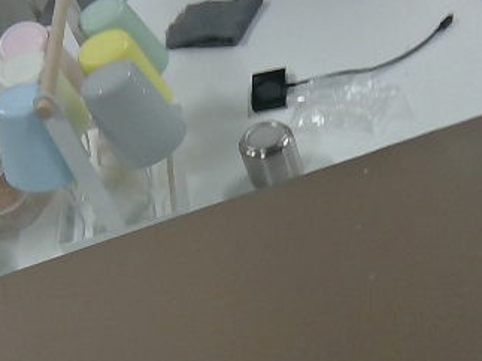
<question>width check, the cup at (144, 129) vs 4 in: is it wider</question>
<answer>No</answer>
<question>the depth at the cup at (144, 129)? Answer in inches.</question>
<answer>23.1</answer>
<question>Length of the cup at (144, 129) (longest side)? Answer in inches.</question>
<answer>3.6</answer>
